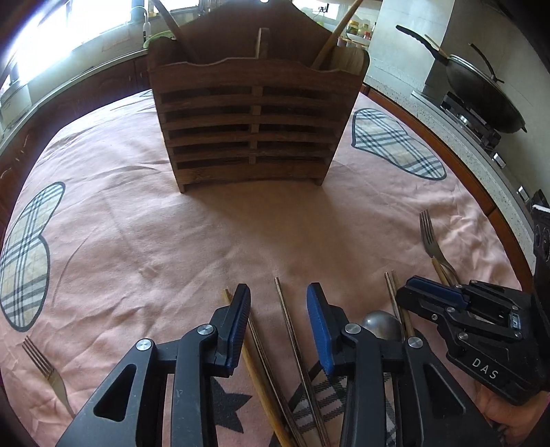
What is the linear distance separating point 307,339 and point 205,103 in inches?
6.74

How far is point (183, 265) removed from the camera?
0.486 feet

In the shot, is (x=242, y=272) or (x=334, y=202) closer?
(x=242, y=272)

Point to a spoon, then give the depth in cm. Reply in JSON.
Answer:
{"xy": [382, 323], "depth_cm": 13.8}

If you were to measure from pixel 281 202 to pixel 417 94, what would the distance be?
57.5 cm

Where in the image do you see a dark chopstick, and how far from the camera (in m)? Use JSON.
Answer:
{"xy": [292, 344], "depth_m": 0.128}

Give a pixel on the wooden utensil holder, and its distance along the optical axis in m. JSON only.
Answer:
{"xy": [253, 117], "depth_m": 0.133}

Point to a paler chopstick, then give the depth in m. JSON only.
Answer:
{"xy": [254, 375], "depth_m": 0.113}

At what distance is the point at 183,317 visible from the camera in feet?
0.420

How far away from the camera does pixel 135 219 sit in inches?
6.42

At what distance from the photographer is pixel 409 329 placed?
0.137m

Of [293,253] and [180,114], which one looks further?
[293,253]

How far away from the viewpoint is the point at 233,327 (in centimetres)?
8.3

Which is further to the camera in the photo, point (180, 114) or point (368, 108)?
point (368, 108)

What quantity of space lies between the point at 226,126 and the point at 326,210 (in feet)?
0.373

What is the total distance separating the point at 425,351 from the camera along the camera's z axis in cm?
5.9

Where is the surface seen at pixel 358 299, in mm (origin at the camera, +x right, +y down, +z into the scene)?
(63, 48, 149)

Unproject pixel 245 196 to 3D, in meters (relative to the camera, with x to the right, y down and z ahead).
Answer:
(-0.027, -0.035, 0.189)

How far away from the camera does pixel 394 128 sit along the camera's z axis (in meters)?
0.319

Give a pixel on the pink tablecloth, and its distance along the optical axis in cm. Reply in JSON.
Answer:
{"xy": [137, 241], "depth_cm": 15.2}

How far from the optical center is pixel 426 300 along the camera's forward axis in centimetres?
12.6

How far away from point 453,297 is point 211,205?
21.5 cm
